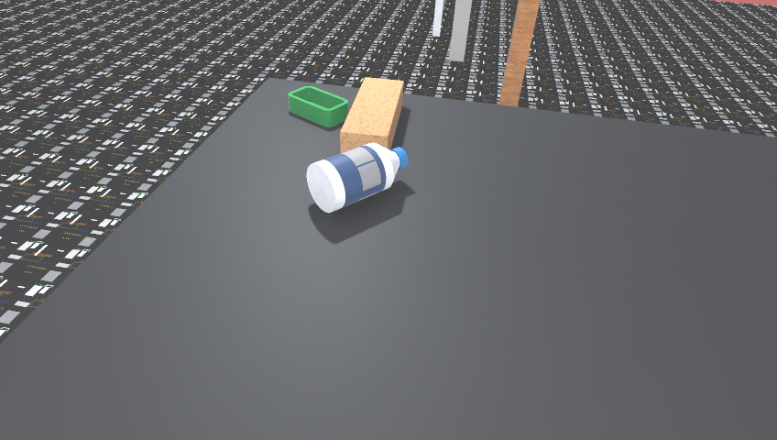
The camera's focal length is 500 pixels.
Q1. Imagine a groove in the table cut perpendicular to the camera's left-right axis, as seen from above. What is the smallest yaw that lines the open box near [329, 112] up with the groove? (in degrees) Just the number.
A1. 54

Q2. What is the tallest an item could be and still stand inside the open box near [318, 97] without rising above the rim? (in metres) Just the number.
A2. 0.024

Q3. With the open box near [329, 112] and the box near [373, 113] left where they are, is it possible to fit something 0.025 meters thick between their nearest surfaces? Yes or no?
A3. no

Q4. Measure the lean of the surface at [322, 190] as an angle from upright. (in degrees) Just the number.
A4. 0

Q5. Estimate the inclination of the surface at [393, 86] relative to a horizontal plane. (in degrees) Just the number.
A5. 0

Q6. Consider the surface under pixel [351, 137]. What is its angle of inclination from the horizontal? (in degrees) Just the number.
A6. 88

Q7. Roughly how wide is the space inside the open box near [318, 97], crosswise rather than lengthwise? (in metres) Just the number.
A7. 0.044

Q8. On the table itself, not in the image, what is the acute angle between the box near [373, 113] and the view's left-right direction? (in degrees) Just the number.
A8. 82

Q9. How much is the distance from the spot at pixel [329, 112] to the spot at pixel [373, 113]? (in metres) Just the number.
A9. 0.086

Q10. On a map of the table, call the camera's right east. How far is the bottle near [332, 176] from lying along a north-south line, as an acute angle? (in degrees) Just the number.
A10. 49

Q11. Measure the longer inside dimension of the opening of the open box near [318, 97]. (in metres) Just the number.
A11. 0.089

